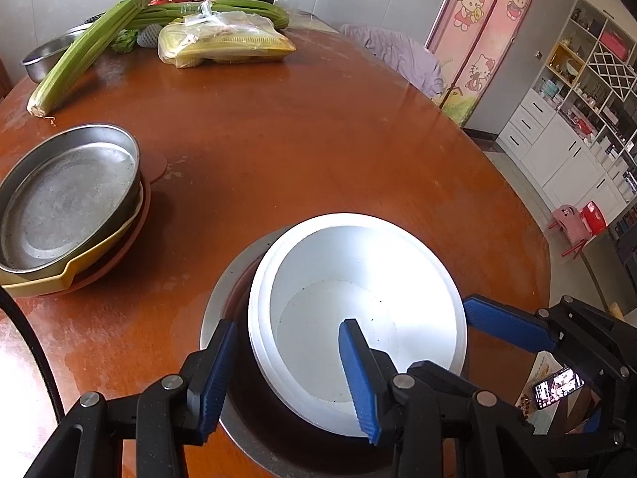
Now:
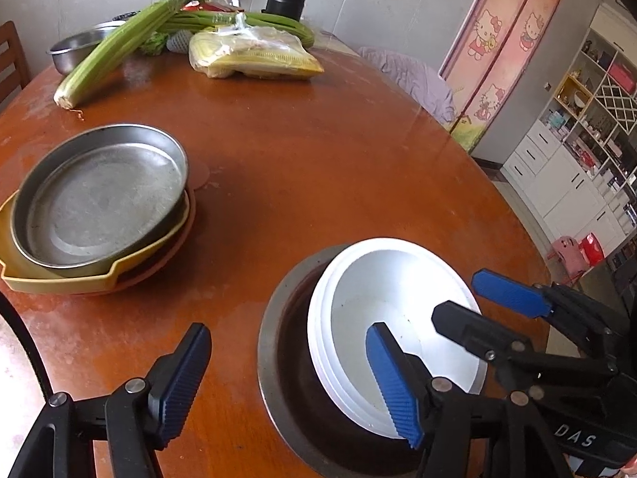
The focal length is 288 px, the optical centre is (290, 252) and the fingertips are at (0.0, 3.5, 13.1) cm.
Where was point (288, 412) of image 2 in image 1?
[233, 407]
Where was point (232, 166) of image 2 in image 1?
[197, 154]
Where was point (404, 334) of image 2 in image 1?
[376, 317]
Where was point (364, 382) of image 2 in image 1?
[317, 376]
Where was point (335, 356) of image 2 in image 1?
[273, 347]
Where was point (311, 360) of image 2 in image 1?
[253, 352]
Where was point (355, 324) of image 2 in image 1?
[316, 309]
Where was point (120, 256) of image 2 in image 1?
[74, 255]
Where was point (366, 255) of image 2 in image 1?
[316, 233]
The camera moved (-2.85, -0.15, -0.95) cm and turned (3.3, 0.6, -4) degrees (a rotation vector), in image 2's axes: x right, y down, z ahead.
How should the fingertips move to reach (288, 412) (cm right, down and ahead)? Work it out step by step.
Match in image 1: (233, 407)
Lens distortion: too large to triangulate
Depth by eye ≈ 11.1 cm
Right of the camera ≈ -0.1 cm
Down from the camera ≈ 6.9 cm
From the fingertips = (right, down, depth) - fingertips = (-0.1, 6.9, 11.1) - (0.0, 3.5, 13.1) = (-0.1, 3.4, -2.0) cm
Between the fingers? no
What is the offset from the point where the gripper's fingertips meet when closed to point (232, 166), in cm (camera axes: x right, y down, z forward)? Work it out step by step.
Match in image 1: (197, 154)
Lens distortion: too large to triangulate
Depth by eye ≈ 26.0 cm
Right of the camera ≈ -5.5 cm
Down from the camera ≈ -8.2 cm
From the fingertips = (right, down, depth) - fingertips = (-5.5, -8.2, 26.0) - (0.0, 3.5, 13.1) = (-5.5, -11.7, 12.9) cm
Between the fingers? no
